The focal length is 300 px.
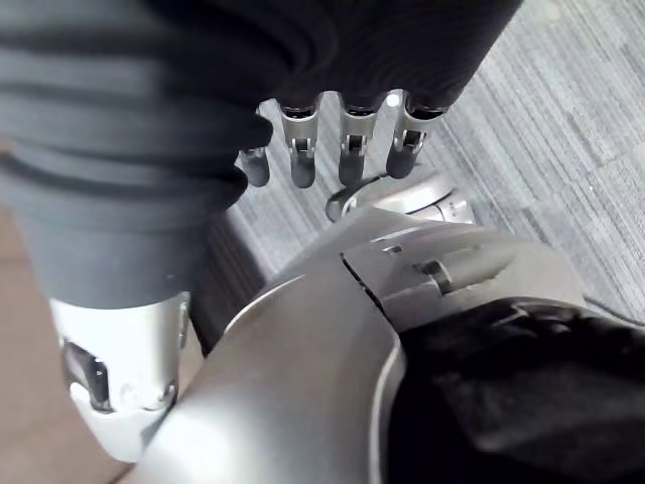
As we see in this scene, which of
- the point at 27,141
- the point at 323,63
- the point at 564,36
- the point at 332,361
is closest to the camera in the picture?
the point at 27,141

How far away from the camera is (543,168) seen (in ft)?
1.747

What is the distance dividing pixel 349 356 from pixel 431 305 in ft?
0.141

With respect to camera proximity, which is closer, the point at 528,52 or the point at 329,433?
the point at 329,433

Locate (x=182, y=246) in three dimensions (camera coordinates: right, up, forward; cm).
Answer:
(-2.6, 0.2, 6.1)

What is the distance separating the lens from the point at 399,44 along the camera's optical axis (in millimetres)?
66

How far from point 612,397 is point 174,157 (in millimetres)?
109

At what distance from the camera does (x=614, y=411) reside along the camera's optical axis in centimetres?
6.8

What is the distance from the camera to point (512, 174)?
540 millimetres

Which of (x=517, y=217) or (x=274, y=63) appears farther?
(x=517, y=217)

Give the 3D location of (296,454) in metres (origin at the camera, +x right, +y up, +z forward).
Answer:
(-0.004, -0.049, 0.074)

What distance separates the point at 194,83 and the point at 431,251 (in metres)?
0.117

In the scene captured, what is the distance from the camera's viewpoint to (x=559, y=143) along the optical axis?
1.726 ft

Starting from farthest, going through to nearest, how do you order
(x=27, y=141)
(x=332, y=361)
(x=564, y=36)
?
(x=564, y=36) > (x=332, y=361) > (x=27, y=141)

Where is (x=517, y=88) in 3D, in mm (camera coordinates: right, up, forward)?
(360, 295, 537)

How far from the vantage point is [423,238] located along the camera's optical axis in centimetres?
14.0

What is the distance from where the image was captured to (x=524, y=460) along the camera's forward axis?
0.206 feet

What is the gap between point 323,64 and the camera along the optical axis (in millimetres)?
65

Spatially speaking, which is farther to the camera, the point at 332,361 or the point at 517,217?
the point at 517,217

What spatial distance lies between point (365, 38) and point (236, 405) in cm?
9.5

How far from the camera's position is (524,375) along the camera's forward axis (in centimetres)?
8.2

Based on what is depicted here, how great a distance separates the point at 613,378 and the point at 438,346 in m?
0.043
